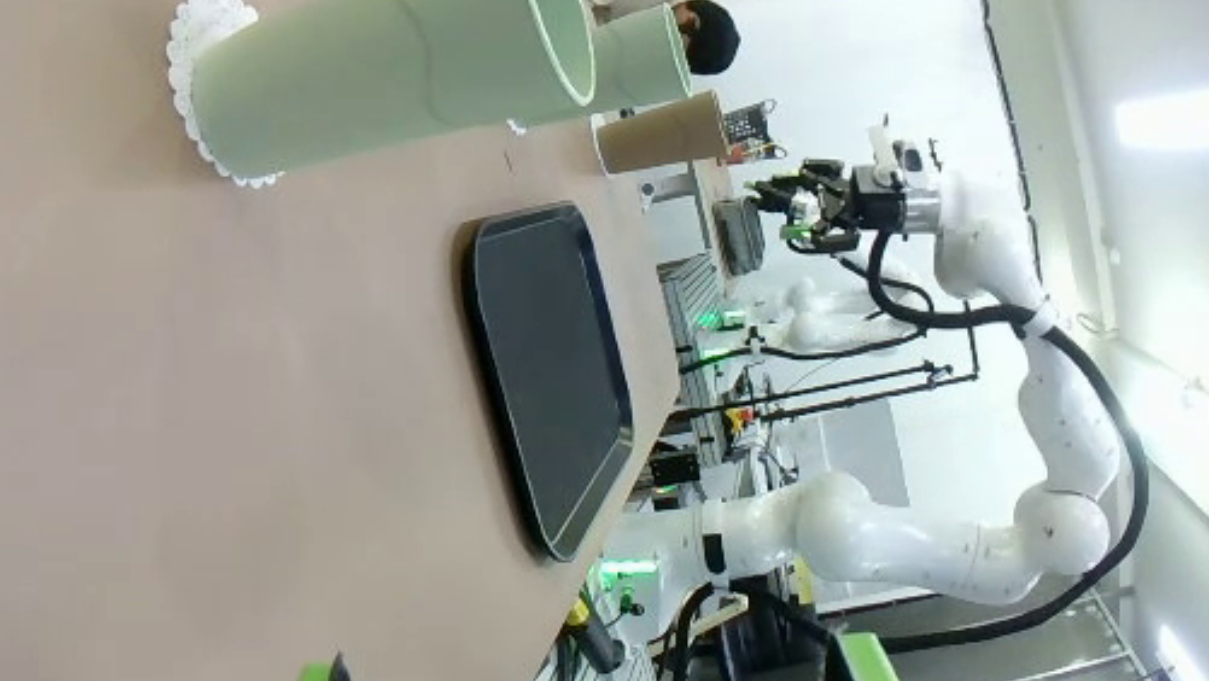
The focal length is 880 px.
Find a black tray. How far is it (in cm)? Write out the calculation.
Position in the image: (551, 363)
Edges: (514, 215), (589, 525)
Size in the image = √((589 - 514)² + (525 - 215)²) = 319 px
Physical size ≈ 27.7 cm
Depth = focal length · physical size / size in the image = 880 · 27.7 / 319 = 76.4 cm
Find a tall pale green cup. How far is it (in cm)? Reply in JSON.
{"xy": [464, 35], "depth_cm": 28.8}
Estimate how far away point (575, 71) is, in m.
0.34
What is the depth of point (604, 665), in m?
1.09
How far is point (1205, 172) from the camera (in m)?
2.76
